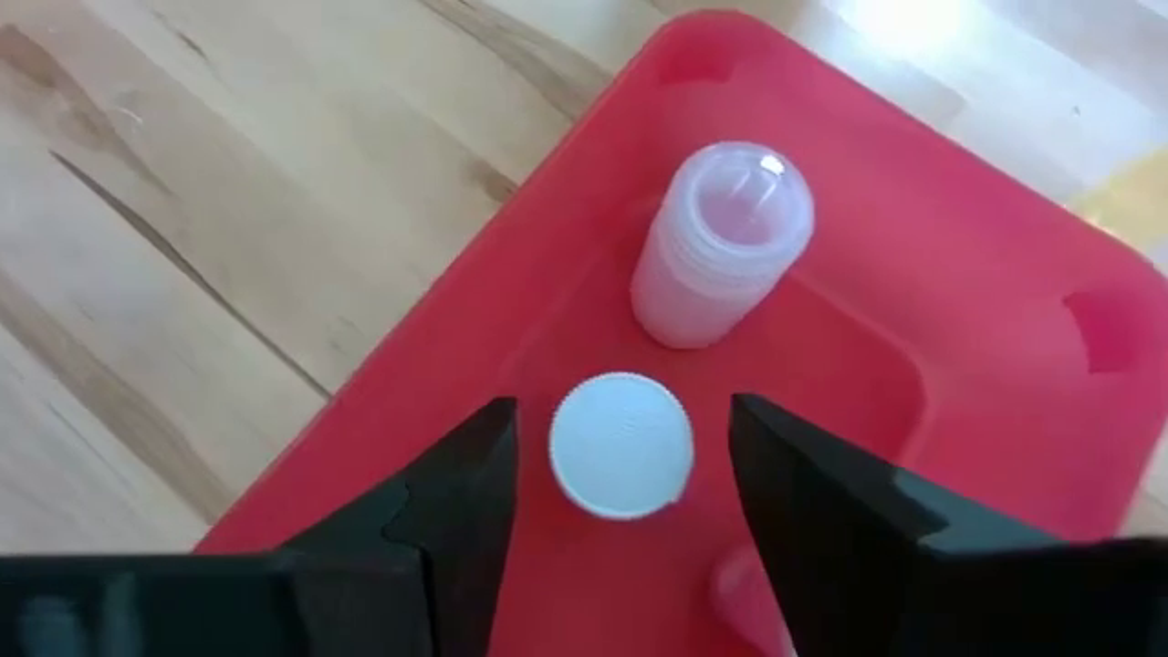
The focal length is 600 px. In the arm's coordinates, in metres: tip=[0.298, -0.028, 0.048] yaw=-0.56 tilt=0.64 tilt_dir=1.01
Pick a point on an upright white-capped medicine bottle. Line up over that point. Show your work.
Upright white-capped medicine bottle: pixel (621, 455)
Where the gripper would land: (639, 425)
Gap right in the image: about -0.004 m
Gap up in the image: about -0.006 m
Image right, in the arm's axes = (cos(yaw), sin(yaw)) = (cos(-0.56), sin(-0.56)) = (0.847, -0.531)
Image up, in the arm's axes = (-sin(yaw), cos(yaw)) = (0.531, 0.847)
Move = gap right * image right + gap up * image up = -0.004 * (0.847, -0.531) + (-0.006) * (0.531, 0.847) = (-0.007, -0.003) m
New position = tip + move = (0.298, -0.028) + (-0.007, -0.003) = (0.291, -0.031) m
Length of the move = sqrt((-0.007)^2 + (-0.003)^2) = 0.008 m
Lined up already (within 0.02 m)? 0.008 < 0.02, so yes
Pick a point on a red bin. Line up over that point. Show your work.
Red bin: pixel (858, 365)
Where the gripper would land: (639, 425)
Gap right in the image: about 0.070 m
Gap up in the image: about 0.024 m
Image right, in the arm's axes = (cos(yaw), sin(yaw)) = (cos(-0.56), sin(-0.56)) = (0.847, -0.531)
Image up, in the arm's axes = (-sin(yaw), cos(yaw)) = (0.531, 0.847)
Move = gap right * image right + gap up * image up = 0.070 * (0.847, -0.531) + 0.024 * (0.531, 0.847) = (0.072, -0.017) m
New position = tip + move = (0.298, -0.028) + (0.072, -0.017) = (0.370, -0.045) m
Length of the move = sqrt(0.072^2 + (-0.017)^2) = 0.074 m
Lined up already (within 0.02 m)? 0.074 >= 0.02, so no
